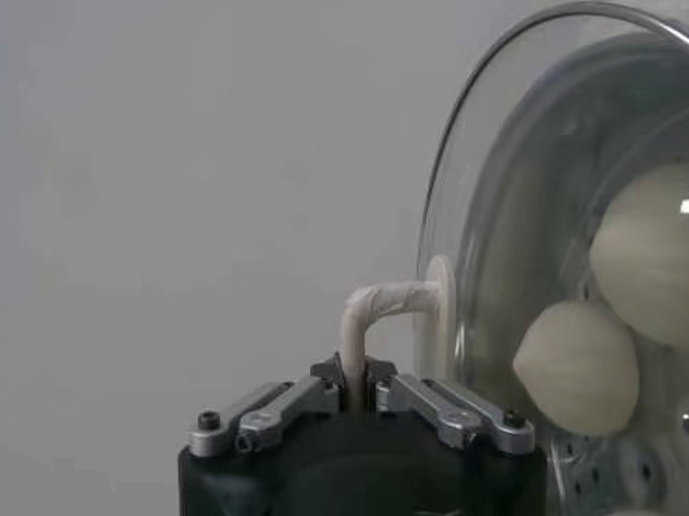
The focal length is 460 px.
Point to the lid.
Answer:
(490, 197)

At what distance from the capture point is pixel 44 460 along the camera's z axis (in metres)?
0.479

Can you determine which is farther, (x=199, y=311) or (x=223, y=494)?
(x=199, y=311)

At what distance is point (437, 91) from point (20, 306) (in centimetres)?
49.2

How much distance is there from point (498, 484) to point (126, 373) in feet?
1.479

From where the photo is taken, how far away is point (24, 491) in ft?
1.571

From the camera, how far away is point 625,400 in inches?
9.34

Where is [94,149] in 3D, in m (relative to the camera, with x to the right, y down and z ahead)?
(-0.260, -0.113, 0.466)

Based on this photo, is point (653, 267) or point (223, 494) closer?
point (223, 494)

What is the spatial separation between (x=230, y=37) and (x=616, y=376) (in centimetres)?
44.2

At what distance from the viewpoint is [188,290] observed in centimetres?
48.4

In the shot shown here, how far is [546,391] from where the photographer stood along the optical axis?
0.848ft

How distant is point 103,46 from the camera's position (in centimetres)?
45.8

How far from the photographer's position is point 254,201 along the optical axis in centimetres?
48.1

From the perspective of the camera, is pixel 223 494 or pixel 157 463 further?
pixel 157 463

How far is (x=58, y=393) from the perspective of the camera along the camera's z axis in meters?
0.477

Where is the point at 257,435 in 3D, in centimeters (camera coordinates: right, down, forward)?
(-2.8, 5.7, 14.6)

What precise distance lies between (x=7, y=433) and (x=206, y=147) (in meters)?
0.375
